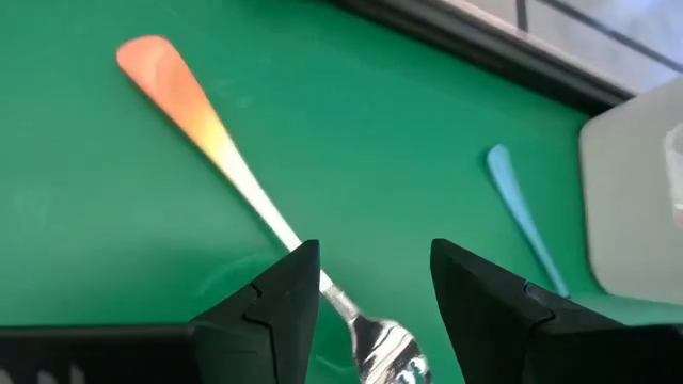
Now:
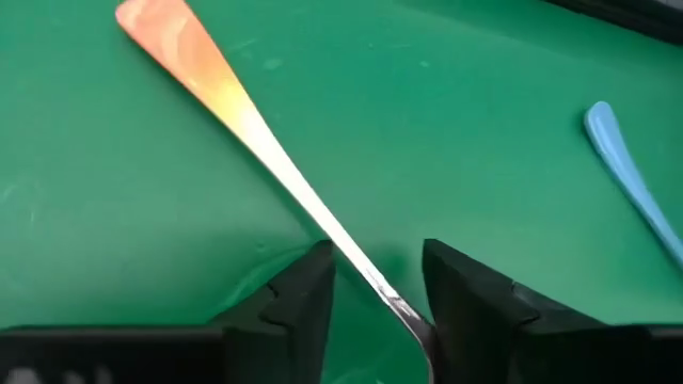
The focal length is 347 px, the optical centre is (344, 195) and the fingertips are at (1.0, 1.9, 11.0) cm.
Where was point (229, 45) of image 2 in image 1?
[210, 86]
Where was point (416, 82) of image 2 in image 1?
[357, 120]
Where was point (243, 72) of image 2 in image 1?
[220, 108]
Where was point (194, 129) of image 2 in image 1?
[177, 153]
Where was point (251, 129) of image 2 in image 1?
[226, 156]
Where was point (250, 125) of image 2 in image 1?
[226, 153]
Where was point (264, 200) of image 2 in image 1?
[232, 213]
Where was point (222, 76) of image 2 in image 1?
[203, 111]
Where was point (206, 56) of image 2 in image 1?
[192, 97]
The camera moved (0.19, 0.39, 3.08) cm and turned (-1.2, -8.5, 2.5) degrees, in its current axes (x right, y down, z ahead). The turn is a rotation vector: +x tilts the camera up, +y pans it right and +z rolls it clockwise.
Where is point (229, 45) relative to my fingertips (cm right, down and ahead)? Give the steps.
In image 1: (210, 86)
Lens distortion: small
Without the rotation = (210, 86) rotated by (1.2, 8.5, -2.5) degrees = (261, 88)
Disparity in y = 88 - 45 = 43 px
Pixels from centre = 88 - 195 = -107 px
Depth = (focal length · move down - pixels from centre · move ahead) / disparity = (347 · 0.39 - (-107) · 3.08) / 43 = (135.33 - (-329.56)) / 43 = 464.89 / 43 = 10.8 cm
Right of the camera = (x - centre x) · depth / focal length = (229 - 344) · 10.8 / 347 = -3.6 cm
Down from the camera = (y - centre y) · depth / focal length = (45 - 195) · 10.8 / 347 = -4.7 cm
Offset = (right, down, depth) - fingertips = (-3.6, -4.7, 10.8) - (1.0, 1.9, 11.0) = (-4.6, -6.6, -0.2) cm
Between the fingers? no
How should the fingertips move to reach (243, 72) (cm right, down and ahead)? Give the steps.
In image 1: (220, 108)
Lens distortion: small
Without the rotation = (220, 108) rotated by (1.2, 8.5, -2.5) degrees = (271, 108)
Disparity in y = 108 - 72 = 36 px
Pixels from centre = 108 - 195 = -87 px
Depth = (focal length · move down - pixels from centre · move ahead) / disparity = (347 · 0.39 - (-87) · 3.08) / 36 = (135.33 - (-267.96)) / 36 = 403.29 / 36 = 11.2 cm
Right of the camera = (x - centre x) · depth / focal length = (243 - 344) · 11.2 / 347 = -3.3 cm
Down from the camera = (y - centre y) · depth / focal length = (72 - 195) · 11.2 / 347 = -4.0 cm
Offset = (right, down, depth) - fingertips = (-3.3, -4.0, 11.2) - (1.0, 1.9, 11.0) = (-4.3, -5.9, 0.2) cm
Between the fingers? no
